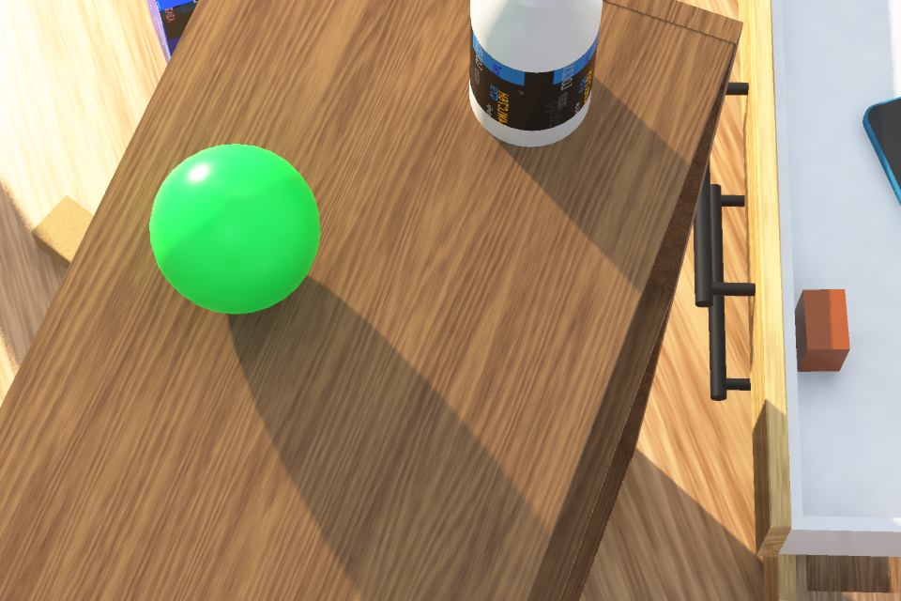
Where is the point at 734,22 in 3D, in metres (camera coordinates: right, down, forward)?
(0.122, -0.120, 0.918)

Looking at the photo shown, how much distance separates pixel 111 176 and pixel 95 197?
2.0 cm

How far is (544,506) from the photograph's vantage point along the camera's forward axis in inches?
32.93

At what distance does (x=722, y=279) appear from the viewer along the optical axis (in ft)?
4.723

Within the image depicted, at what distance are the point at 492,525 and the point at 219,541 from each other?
4.19 inches

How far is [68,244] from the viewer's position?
4.848 feet

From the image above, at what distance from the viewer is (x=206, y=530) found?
0.833 m

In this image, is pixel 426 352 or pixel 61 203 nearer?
pixel 426 352

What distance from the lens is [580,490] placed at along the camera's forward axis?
1133mm

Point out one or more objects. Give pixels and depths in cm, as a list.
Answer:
- ball (235,228): 81.2 cm

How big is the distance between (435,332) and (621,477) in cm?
58.8

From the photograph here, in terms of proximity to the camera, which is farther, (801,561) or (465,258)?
(801,561)

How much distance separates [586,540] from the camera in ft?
4.638

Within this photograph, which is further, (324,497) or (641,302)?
(641,302)

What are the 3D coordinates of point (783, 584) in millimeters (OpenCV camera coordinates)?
(207, 177, 1333)

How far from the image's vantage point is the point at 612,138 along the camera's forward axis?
0.898 metres

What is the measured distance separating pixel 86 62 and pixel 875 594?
0.679 meters

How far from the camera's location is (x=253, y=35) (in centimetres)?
91.7
